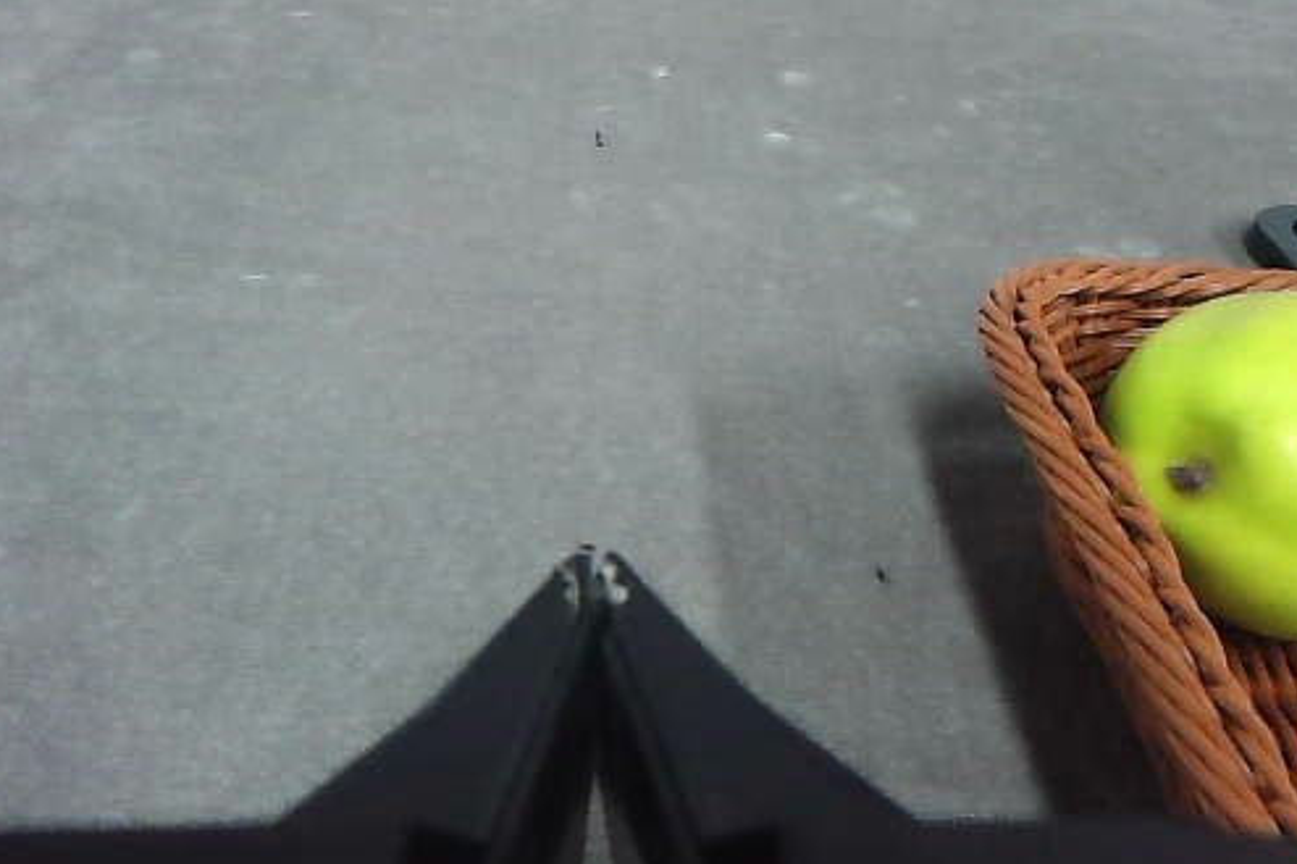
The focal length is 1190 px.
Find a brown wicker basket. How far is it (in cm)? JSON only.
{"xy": [1232, 760], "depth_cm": 17.9}
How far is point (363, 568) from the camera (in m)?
0.287
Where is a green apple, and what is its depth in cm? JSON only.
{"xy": [1261, 416], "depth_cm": 22.9}
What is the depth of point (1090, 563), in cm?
22.1
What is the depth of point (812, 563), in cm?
29.7
